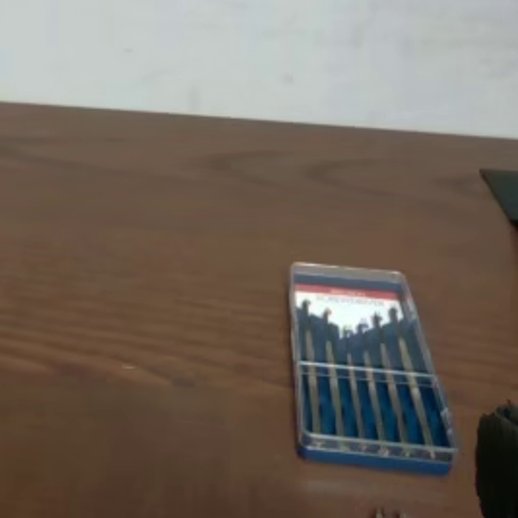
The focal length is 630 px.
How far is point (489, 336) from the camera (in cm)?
35.8
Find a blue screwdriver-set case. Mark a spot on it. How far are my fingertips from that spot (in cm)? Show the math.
Where the fingertips would meet: at (168, 436), depth ≈ 9.5 cm
Blue screwdriver-set case: at (373, 369), depth ≈ 31.8 cm
Forward = object depth - fingertip depth = 31.8 - 9.5 = 22.3 cm
Right of the fingertips ≈ 10.1 cm
Down from the fingertips ≈ 4.5 cm
Distance = √(forward² + right² + down²) = √(22.3² + 10.1² + 4.5²) = 24.9 cm
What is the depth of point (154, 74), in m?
0.598
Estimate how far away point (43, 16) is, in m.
0.583
